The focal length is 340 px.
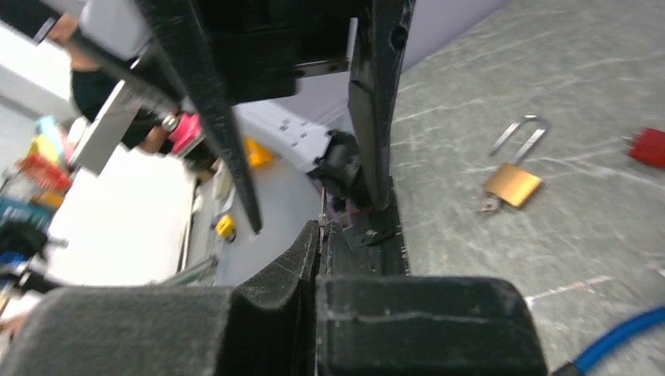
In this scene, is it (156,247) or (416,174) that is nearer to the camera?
(416,174)

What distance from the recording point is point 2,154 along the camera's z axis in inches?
94.93

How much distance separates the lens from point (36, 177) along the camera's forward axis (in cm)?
232.8

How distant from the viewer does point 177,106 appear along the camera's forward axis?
430 mm

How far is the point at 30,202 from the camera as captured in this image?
2.233m

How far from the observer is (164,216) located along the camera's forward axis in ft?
9.029

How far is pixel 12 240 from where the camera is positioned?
1.944 metres

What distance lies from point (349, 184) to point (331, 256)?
41.2cm

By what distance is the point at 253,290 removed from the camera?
0.073 metres

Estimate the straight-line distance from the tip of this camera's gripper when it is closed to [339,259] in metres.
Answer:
0.052

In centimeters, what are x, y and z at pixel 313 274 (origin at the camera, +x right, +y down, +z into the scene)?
(-0.7, 2.3, 8.9)

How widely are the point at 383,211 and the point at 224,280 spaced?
447mm

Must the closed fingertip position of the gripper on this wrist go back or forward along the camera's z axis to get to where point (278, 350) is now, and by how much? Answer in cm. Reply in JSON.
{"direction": "back", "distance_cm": 9.4}

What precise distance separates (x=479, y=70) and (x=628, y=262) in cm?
37.5

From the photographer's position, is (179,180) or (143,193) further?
(179,180)

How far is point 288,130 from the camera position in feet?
1.585

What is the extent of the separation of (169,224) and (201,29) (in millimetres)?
2959

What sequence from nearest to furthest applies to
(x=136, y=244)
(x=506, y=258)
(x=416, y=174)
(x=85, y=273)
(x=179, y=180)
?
(x=506, y=258) → (x=416, y=174) → (x=85, y=273) → (x=136, y=244) → (x=179, y=180)

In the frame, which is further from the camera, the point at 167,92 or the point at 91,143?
the point at 91,143

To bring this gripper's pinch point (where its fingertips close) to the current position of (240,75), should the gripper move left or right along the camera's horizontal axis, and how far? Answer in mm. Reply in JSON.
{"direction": "left", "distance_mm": 45}

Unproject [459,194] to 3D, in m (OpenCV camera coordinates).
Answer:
(0.177, 0.012, 0.495)

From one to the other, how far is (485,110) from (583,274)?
28.1 centimetres

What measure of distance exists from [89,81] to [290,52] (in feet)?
4.983

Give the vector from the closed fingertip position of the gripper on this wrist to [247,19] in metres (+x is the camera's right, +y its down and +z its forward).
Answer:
(-0.035, -0.094, 0.003)

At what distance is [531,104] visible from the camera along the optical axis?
48.9 centimetres

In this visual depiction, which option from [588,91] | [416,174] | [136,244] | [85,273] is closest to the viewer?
[588,91]

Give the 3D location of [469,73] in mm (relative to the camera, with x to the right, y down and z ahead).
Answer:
(231, -200, 598)
